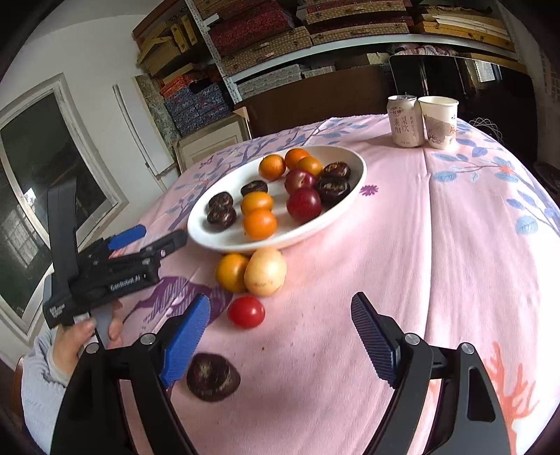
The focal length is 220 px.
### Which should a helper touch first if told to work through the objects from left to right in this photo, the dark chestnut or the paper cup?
The dark chestnut

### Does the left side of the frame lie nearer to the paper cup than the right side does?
No

